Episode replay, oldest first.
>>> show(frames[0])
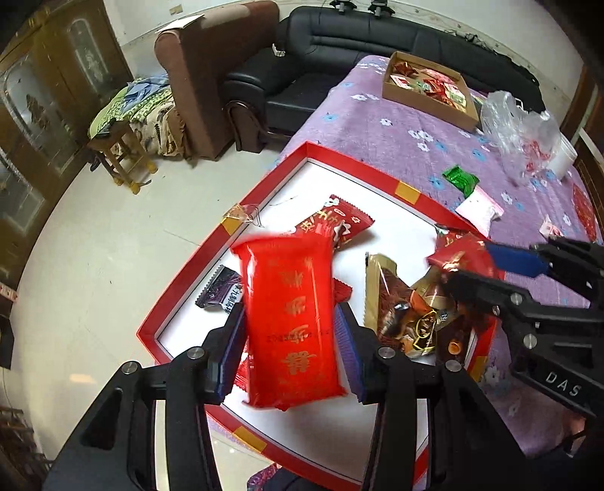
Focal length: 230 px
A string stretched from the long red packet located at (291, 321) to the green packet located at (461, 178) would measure 298 millimeters.
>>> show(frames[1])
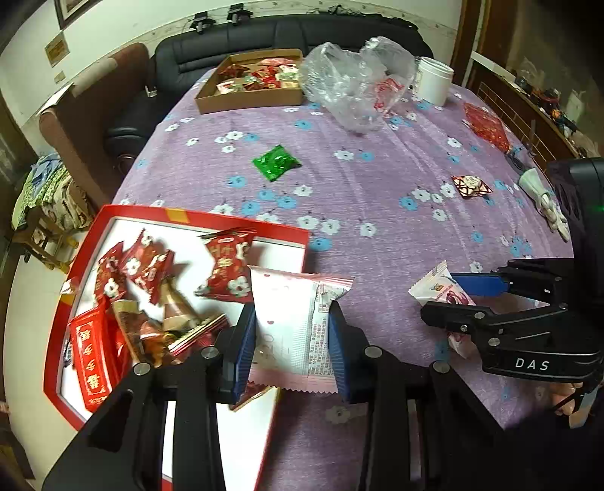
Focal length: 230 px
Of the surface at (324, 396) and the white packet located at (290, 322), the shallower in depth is the white packet located at (290, 322).
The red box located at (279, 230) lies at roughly 205 millimeters from the camera.
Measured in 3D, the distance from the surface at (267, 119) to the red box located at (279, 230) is 240 millimeters.
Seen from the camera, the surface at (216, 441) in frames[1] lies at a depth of 43 millimeters.
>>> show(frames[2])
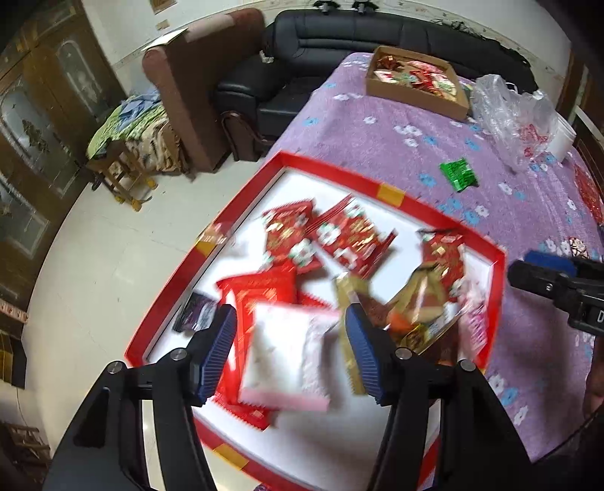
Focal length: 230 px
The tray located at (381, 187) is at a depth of 203 millimeters.
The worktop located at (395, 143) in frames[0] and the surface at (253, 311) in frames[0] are 305 millimeters apart.
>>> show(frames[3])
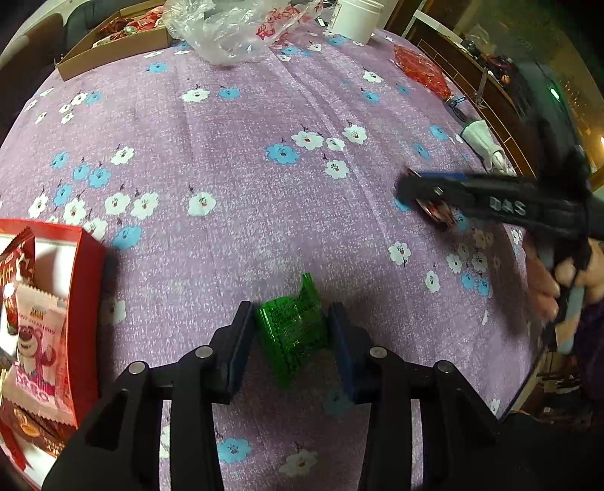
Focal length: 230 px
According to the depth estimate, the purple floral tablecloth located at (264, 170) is 159 millimeters from the camera.
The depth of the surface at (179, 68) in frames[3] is 182 millimeters.
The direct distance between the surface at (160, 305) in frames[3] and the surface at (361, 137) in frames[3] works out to 213 millimeters.
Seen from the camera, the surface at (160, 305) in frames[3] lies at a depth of 114 millimeters.
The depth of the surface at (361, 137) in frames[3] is 195 millimeters.
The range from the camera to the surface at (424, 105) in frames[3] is 265 millimeters.
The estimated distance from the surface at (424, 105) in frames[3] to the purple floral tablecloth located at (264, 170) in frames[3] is 299 millimeters.
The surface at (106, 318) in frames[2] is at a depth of 1051 millimeters.
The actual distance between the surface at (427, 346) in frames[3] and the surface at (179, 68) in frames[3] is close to 362 millimeters.
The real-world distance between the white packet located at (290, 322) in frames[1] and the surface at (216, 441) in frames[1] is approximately 70 millimeters.
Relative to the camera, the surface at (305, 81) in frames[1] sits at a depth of 311 millimeters.
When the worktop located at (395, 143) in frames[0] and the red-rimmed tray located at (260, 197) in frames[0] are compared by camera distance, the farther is the worktop.
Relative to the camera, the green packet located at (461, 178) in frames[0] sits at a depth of 244 millimeters.
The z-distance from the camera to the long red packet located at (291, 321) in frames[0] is 108 millimeters.
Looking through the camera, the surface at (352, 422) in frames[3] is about 113 millimeters away.
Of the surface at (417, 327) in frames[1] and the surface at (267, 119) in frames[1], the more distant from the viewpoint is the surface at (267, 119) in frames[1].
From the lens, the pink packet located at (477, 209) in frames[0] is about 220 millimeters away.
